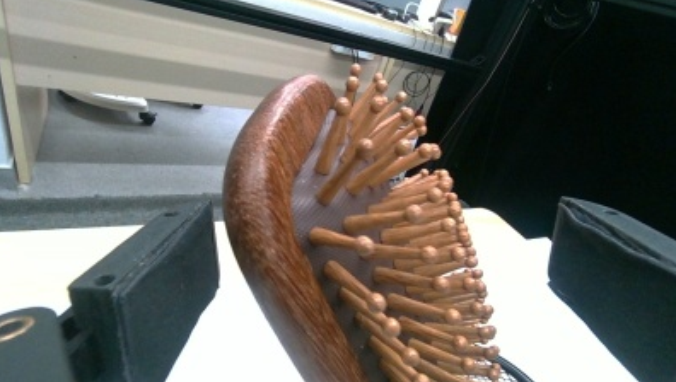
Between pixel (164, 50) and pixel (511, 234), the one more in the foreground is pixel (511, 234).
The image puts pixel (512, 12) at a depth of 116.6 cm.
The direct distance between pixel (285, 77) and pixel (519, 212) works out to 99.8 cm.
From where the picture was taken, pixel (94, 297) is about 6.1 cm away.
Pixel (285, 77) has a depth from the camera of 132.5 cm.
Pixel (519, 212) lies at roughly 137.3 cm from the camera.
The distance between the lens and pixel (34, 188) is 115.4 cm.
